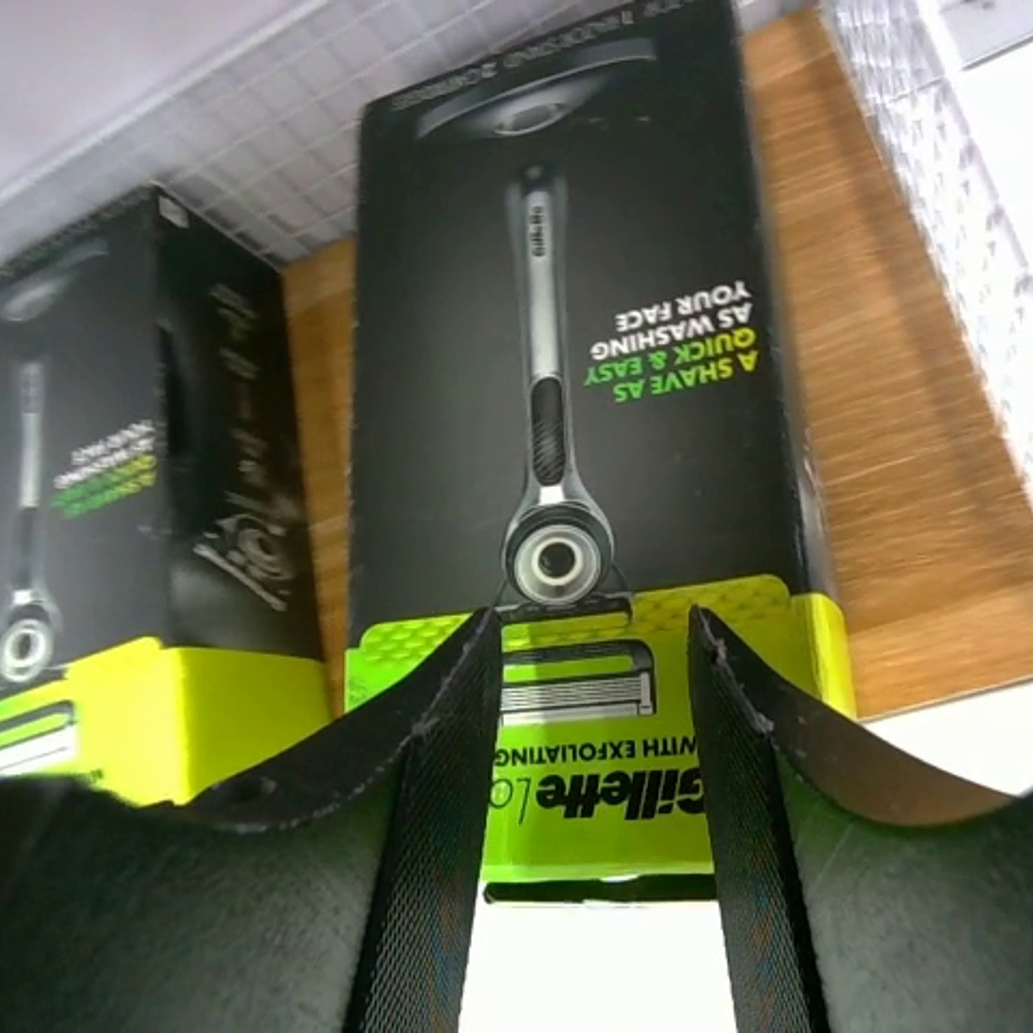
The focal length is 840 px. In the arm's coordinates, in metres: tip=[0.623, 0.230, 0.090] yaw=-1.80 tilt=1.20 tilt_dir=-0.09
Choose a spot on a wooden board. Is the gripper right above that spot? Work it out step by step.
Wooden board: at (954, 601)
Spot straight below the gripper: (602, 640)
Gap right in the picture ≈ 0.063 m
Gap up in the picture ≈ 0.013 m
Picture right, in the arm's axes = (cos(yaw), sin(yaw)) = (cos(-1.80), sin(-1.80)) = (-0.227, -0.974)
Picture up, in the arm's axes = (-sin(yaw), cos(yaw)) = (0.974, -0.227)
Move = gap right × picture right + gap up × picture up = 0.063 × (-0.227, -0.974) + 0.013 × (0.974, -0.227) = (-0.002, -0.064) m
Goal = tip + move = (0.623, 0.230) + (-0.002, -0.064) = (0.621, 0.166) m
Length of the move = √((-0.002)² + (-0.064)²) = 0.064 m
Lined up (within 0.02 m)? 0.064 ≥ 0.02, so no
